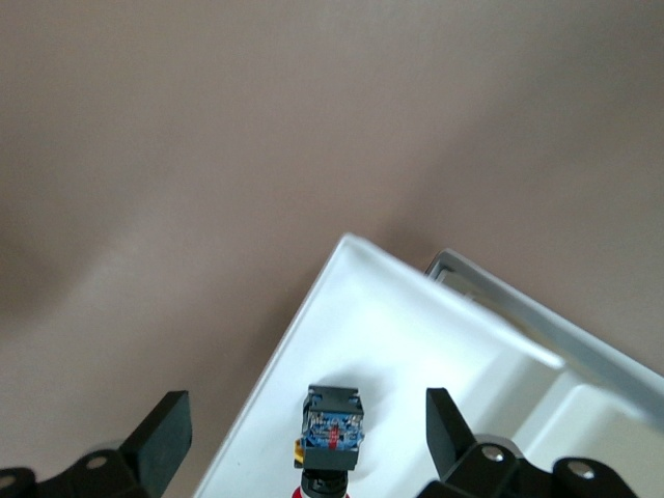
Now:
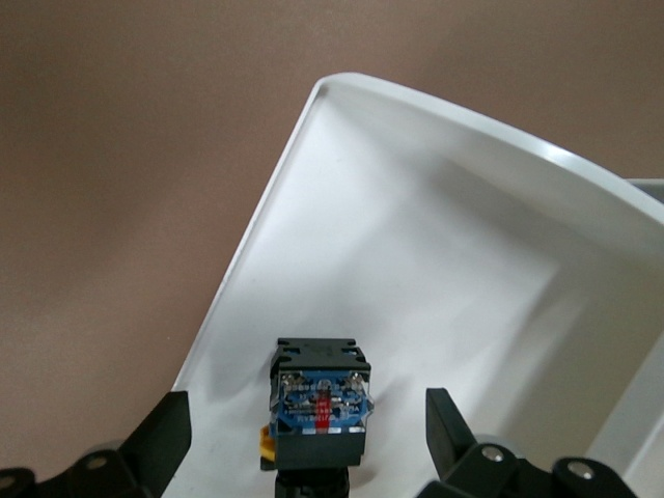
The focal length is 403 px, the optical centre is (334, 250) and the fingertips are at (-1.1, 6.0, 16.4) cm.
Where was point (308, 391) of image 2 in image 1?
[325, 424]
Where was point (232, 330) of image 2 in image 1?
[283, 380]
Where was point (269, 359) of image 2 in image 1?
[302, 398]
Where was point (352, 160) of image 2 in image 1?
[362, 284]
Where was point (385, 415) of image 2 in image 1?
[372, 440]
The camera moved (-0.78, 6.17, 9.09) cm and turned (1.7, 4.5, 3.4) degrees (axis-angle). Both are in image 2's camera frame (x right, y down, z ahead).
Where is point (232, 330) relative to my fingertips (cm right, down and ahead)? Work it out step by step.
Same point in image 1: (283, 380)
Lens distortion: small
Without the rotation = (283, 380) rotated by (-1.7, -4.5, -3.4) degrees = (258, 399)
Disparity in y = 399 − 330 = 69 px
Pixels from centre = 399 − 250 = 149 px
Depth = (focal length × move down − pixels from centre × move ahead) / disparity = (403 × 6.17 − 149 × 9.09) / 69 = (2486.51 − 1354.41) / 69 = 1132.1 / 69 = 16.4 cm
Right of the camera = (x − centre x) × depth / focal length = (232 − 334) × 16.4 / 403 = -4.2 cm
Down from the camera = (y − centre y) × depth / focal length = (330 − 250) × 16.4 / 403 = 3.3 cm
Offset = (right, down, depth) − fingertips = (-4.2, 3.3, 16.4) − (-1.1, 6.0, 16.4) = (-3.1, -2.7, 0.0) cm
Between the fingers? no
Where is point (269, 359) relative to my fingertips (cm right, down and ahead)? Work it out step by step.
Same point in image 1: (302, 398)
Lens distortion: small
Without the rotation = (302, 398) rotated by (-1.7, -4.5, -3.4) degrees = (279, 416)
Disparity in y = 416 − 359 = 57 px
Pixels from centre = 416 − 250 = 166 px
Depth = (focal length × move down − pixels from centre × move ahead) / disparity = (403 × 6.17 − 166 × 9.09) / 57 = (2486.51 − 1508.94) / 57 = 977.57 / 57 = 17.2 cm
Right of the camera = (x − centre x) × depth / focal length = (269 − 334) × 17.2 / 403 = -2.8 cm
Down from the camera = (y − centre y) × depth / focal length = (359 − 250) × 17.2 / 403 = 4.7 cm
Offset = (right, down, depth) − fingertips = (-2.8, 4.7, 17.2) − (-1.1, 6.0, 16.4) = (-1.7, -1.3, 0.8) cm
Between the fingers? maybe
